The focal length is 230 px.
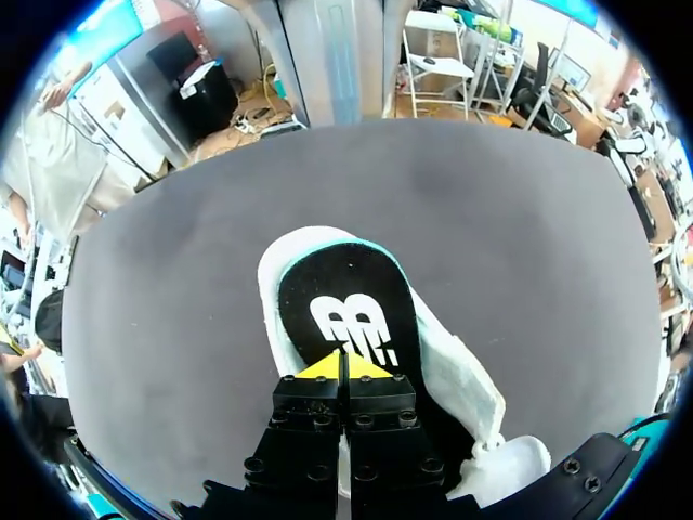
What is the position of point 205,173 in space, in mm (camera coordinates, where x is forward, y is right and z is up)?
(278, -210, 137)

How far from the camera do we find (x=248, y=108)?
153.2 cm

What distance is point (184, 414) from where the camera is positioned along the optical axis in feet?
0.564

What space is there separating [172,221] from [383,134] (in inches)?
12.53

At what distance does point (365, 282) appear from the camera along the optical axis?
90 mm

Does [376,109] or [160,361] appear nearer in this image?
[160,361]

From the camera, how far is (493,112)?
1.306 m

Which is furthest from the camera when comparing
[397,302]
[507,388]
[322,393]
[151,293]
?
[151,293]

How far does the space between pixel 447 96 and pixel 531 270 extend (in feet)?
6.264

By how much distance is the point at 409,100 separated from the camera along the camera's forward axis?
1.365m

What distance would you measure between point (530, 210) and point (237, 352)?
372 millimetres

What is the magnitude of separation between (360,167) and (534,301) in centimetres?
24.9

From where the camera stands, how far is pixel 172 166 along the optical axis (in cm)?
137.8

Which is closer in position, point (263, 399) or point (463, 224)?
point (263, 399)

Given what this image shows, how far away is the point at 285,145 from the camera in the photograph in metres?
0.275

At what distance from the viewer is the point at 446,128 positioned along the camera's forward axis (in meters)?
0.266

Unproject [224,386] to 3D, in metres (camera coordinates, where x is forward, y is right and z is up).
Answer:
(0.183, -0.120, -0.121)

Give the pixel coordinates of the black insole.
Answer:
(347, 294)
